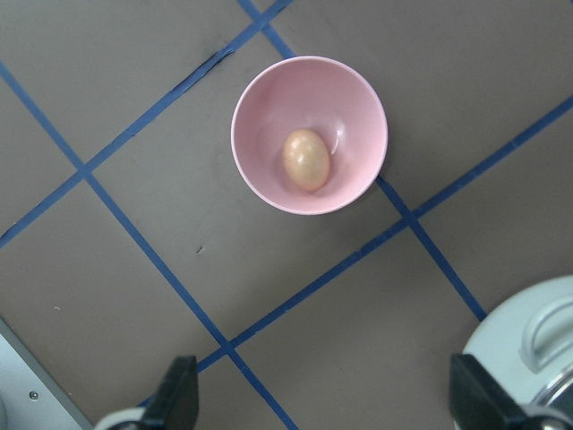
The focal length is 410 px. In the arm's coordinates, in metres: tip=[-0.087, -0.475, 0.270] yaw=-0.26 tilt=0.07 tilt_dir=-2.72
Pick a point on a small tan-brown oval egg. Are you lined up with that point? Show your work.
Small tan-brown oval egg: pixel (305, 152)
Going straight down, the gripper lands at: (315, 233)
Gap right in the image ~ -0.009 m
Gap up in the image ~ 0.081 m
Image right, in the arm's axes = (cos(yaw), sin(yaw)) = (cos(-0.26), sin(-0.26)) = (0.966, -0.257)
Image up, in the arm's axes = (-sin(yaw), cos(yaw)) = (0.257, 0.966)
Move = gap right * image right + gap up * image up = -0.009 * (0.966, -0.257) + 0.081 * (0.257, 0.966) = (0.012, 0.081) m
Goal = tip + move = (-0.087, -0.475) + (0.012, 0.081) = (-0.075, -0.394) m
Distance to move = sqrt(0.012**2 + 0.081**2) = 0.082 m
Lined up (within 0.02 m)? 0.082 >= 0.02, so no
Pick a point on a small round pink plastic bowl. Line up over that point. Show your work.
Small round pink plastic bowl: pixel (315, 93)
Going straight down, the gripper lands at: (315, 233)
Gap right in the image ~ 0.000 m
Gap up in the image ~ 0.137 m
Image right, in the arm's axes = (cos(yaw), sin(yaw)) = (cos(-0.26), sin(-0.26)) = (0.966, -0.257)
Image up, in the arm's axes = (-sin(yaw), cos(yaw)) = (0.257, 0.966)
Move = gap right * image right + gap up * image up = 0.000 * (0.966, -0.257) + 0.137 * (0.257, 0.966) = (0.035, 0.132) m
Goal = tip + move = (-0.087, -0.475) + (0.035, 0.132) = (-0.052, -0.343) m
Distance to move = sqrt(0.035**2 + 0.132**2) = 0.137 m
Lined up before moving (within 0.02 m)? 0.137 >= 0.02, so no
